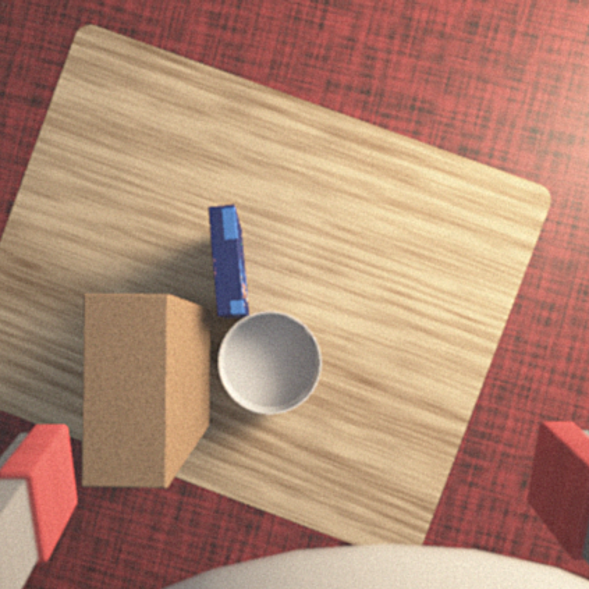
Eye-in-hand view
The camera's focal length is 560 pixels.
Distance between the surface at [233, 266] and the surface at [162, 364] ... 5 in
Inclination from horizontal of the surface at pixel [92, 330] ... 1 deg
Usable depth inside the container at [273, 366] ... 1 in
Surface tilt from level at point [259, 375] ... 0 deg
